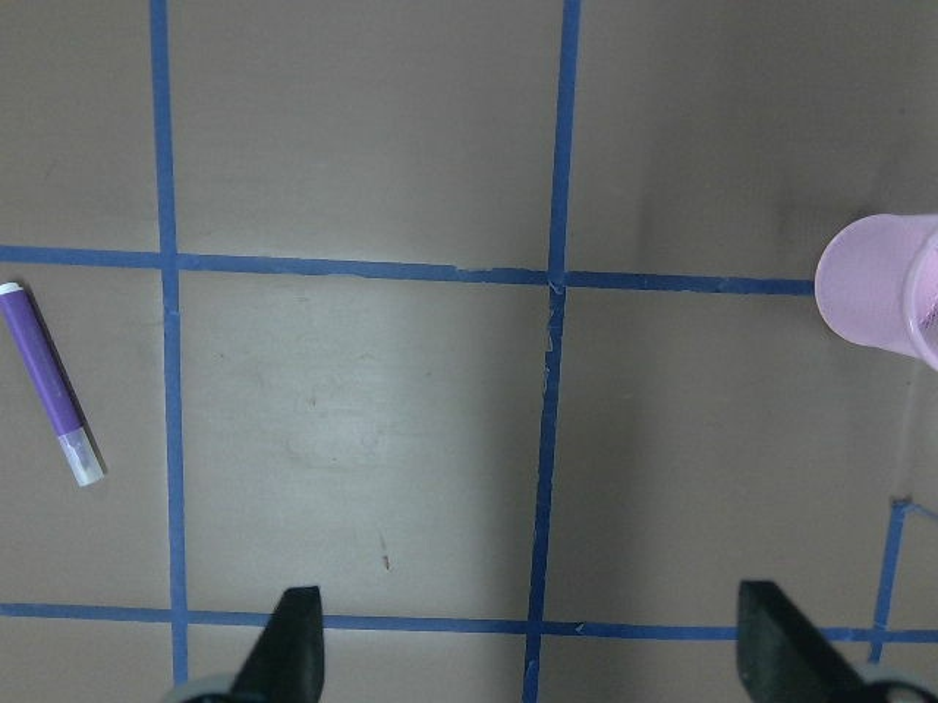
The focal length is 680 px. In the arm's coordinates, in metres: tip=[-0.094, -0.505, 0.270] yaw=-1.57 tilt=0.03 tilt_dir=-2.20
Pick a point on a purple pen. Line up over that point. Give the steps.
Purple pen: at (18, 311)
Going straight down, the gripper lands at: (483, 385)
Gap right in the picture ≈ -0.284 m
Gap up in the picture ≈ 0.055 m
Picture right, in the arm's axes = (cos(yaw), sin(yaw)) = (cos(-1.57), sin(-1.57)) = (0.001, -1.000)
Picture up, in the arm's axes = (-sin(yaw), cos(yaw)) = (1.000, 0.001)
Move = gap right × picture right + gap up × picture up = -0.284 × (0.001, -1.000) + 0.055 × (1.000, 0.001) = (0.055, 0.284) m
Target = tip + move = (-0.094, -0.505) + (0.055, 0.284) = (-0.039, -0.221) m
Distance to move = √(0.055² + 0.284²) = 0.289 m
Already lined up (within 0.02 m)? 0.289 ≥ 0.02, so no
